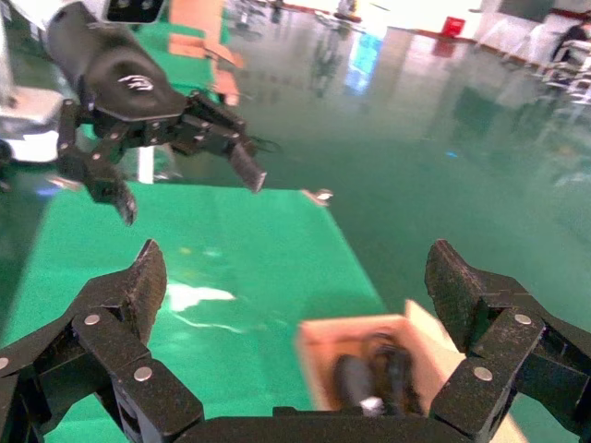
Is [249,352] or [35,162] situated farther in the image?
[35,162]

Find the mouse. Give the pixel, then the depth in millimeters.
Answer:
[352,380], 586 millimeters

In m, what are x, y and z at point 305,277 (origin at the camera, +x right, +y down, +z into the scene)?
(0.017, 0.108, 0.780)

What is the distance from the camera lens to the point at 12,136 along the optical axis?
201.5 centimetres

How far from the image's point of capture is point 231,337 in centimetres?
62.5

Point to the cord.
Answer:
[393,368]

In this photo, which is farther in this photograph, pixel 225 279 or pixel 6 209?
pixel 6 209

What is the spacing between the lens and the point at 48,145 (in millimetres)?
2085

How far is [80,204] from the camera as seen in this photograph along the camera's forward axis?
0.798 meters

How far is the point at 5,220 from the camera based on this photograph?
1683 mm

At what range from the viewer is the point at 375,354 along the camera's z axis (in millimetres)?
650

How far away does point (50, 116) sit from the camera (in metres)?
2.168

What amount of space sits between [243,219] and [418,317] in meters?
0.409

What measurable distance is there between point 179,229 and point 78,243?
0.621 ft

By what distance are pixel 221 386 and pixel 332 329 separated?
19.9 cm

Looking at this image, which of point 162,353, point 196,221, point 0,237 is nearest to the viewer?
point 162,353

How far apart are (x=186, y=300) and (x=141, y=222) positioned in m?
0.227

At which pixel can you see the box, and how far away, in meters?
[316, 363], 0.623 meters

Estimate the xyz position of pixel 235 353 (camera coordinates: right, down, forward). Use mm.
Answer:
(-91, 201, 602)

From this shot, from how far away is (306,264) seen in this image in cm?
81.1
